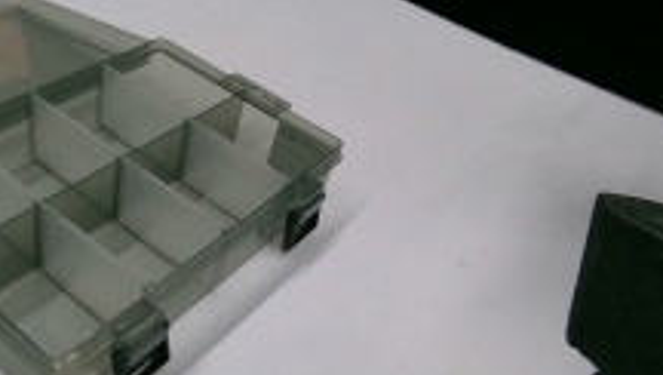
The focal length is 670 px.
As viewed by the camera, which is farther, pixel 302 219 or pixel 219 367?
pixel 302 219

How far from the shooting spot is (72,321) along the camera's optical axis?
0.266 meters

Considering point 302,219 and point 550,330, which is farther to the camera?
point 550,330

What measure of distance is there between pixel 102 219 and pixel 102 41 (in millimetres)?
144

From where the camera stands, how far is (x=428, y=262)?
14.36 inches

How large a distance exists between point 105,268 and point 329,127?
0.217m

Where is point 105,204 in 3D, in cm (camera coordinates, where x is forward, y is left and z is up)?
(30.3, 10.7, -0.8)

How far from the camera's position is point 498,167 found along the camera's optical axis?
457 mm

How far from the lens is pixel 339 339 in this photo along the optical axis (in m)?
0.305

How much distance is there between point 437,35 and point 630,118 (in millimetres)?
161

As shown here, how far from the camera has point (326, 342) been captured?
30.2cm

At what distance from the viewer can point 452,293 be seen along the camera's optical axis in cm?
35.2

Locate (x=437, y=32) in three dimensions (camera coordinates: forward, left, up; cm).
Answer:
(60.0, -8.6, 13.1)

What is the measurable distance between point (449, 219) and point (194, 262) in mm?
183

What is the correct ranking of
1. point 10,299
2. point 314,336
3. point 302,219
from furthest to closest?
point 302,219 > point 314,336 > point 10,299

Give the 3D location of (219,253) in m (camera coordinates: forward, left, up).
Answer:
(0.273, 0.047, -0.027)

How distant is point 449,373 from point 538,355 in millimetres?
52

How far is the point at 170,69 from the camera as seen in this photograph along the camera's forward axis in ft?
1.238

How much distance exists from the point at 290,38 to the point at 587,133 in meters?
0.227

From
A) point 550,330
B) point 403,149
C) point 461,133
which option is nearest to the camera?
point 550,330

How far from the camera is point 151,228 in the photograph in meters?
0.305

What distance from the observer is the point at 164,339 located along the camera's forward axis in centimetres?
25.3

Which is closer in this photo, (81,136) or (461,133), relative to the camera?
(81,136)
